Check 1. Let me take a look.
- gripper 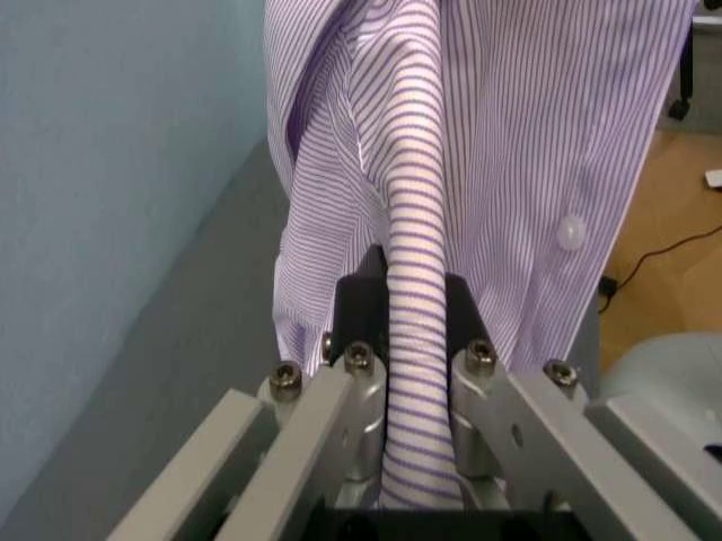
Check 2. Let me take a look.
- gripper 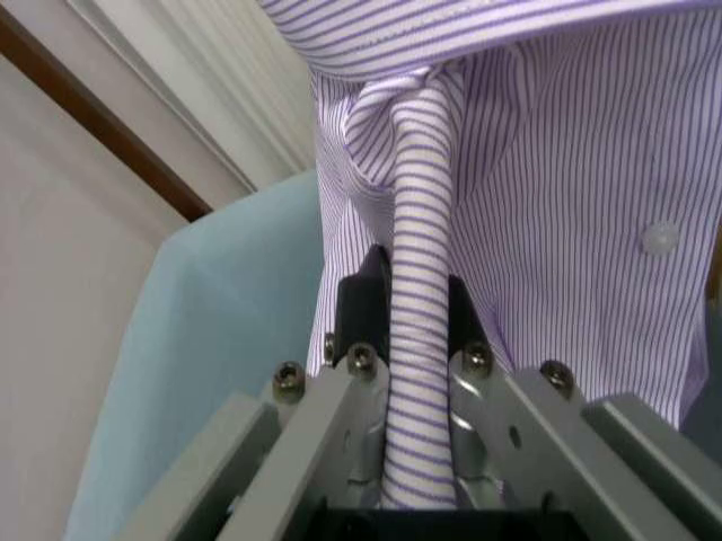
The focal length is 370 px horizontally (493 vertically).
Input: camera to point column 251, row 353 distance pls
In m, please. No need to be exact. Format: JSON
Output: {"result_m": 0.69}
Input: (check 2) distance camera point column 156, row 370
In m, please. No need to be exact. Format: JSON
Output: {"result_m": 0.55}
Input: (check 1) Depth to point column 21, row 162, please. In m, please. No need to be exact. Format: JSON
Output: {"result_m": 0.41}
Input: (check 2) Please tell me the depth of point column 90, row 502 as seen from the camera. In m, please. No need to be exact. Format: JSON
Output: {"result_m": 0.45}
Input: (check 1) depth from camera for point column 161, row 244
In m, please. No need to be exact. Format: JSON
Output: {"result_m": 0.61}
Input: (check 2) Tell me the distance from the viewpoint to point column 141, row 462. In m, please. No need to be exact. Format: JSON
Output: {"result_m": 0.49}
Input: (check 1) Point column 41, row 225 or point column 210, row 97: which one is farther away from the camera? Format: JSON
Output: {"result": "point column 210, row 97"}
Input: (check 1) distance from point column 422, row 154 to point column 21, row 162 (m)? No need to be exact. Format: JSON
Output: {"result_m": 0.51}
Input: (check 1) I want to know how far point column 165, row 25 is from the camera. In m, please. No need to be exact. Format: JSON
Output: {"result_m": 0.56}
